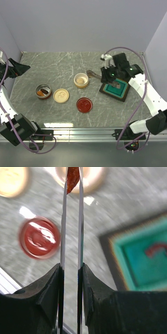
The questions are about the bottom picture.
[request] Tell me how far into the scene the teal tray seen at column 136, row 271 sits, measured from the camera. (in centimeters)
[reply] Relative to the camera, the teal tray seen at column 136, row 271 sits at a depth of 34.5 centimeters.
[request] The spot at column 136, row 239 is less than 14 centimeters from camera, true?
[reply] No.
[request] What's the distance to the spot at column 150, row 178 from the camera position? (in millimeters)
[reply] The camera is separated from the spot at column 150, row 178 by 319 millimeters.
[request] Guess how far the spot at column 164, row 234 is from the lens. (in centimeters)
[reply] The spot at column 164, row 234 appears at a camera distance of 32.1 centimeters.
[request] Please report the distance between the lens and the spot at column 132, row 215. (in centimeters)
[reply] In this image, the depth of the spot at column 132, row 215 is roughly 33.7 centimeters.
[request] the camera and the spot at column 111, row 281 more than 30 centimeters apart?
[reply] Yes.
